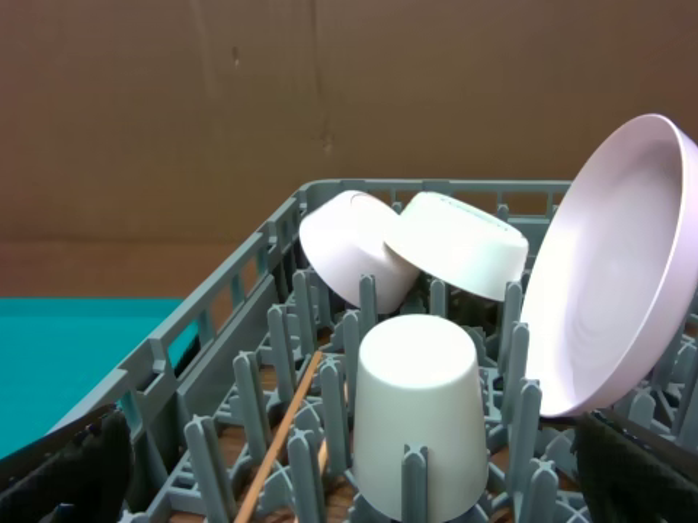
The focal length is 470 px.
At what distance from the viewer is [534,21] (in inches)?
19.21

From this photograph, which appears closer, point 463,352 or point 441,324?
point 463,352

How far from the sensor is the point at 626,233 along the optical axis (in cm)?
29.2

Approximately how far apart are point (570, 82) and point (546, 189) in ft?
0.423

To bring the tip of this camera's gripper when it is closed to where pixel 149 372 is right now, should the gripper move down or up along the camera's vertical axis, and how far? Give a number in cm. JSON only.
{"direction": "down", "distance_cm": 3.1}

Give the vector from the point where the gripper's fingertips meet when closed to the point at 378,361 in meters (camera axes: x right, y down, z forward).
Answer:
(0.013, 0.012, 0.123)

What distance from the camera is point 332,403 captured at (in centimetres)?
26.3

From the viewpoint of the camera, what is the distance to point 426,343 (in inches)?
8.88

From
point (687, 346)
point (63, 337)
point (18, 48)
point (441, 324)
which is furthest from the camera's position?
point (18, 48)

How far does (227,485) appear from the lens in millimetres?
247

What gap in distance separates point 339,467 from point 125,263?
18.53 inches

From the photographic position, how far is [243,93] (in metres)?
0.576

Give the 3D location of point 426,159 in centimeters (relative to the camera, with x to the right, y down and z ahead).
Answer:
(9.4, -12.4, 57.1)

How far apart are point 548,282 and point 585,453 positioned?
27.6cm

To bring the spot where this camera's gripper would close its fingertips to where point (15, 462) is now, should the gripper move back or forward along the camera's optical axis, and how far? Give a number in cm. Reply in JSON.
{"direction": "back", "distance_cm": 2.7}

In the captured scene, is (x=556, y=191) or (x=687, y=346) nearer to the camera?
(x=687, y=346)

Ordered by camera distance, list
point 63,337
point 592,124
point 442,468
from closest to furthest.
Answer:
point 442,468 < point 63,337 < point 592,124

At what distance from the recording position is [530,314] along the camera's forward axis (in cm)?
34.7

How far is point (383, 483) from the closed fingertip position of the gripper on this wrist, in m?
0.148

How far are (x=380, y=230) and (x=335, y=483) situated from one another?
18.7cm

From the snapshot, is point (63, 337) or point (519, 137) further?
point (519, 137)

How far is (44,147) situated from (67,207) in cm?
8.8

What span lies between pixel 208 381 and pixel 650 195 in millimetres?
303

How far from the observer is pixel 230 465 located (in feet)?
1.018

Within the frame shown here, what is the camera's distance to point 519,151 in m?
0.548

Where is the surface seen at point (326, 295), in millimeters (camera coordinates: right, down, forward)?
(-20, 30, 423)

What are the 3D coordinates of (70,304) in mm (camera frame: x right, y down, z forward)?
(-295, 46, 501)
